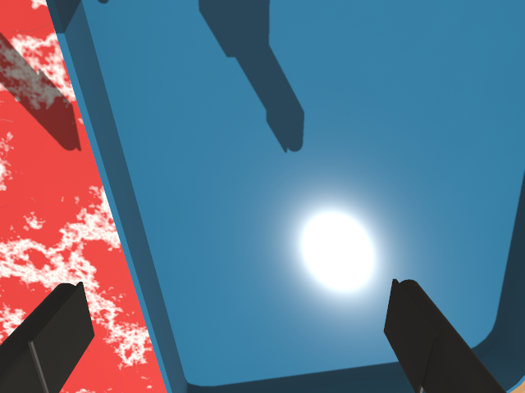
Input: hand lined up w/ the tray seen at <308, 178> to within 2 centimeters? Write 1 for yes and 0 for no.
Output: 0
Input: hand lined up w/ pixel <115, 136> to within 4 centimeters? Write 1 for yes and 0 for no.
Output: 0
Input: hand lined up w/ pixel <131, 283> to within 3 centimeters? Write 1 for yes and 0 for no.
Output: 0
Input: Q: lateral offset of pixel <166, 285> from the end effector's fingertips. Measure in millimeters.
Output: 46 millimeters left
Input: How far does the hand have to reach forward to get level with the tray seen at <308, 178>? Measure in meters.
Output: about 0.073 meters
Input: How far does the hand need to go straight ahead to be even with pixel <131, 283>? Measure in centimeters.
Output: about 7.4 centimeters
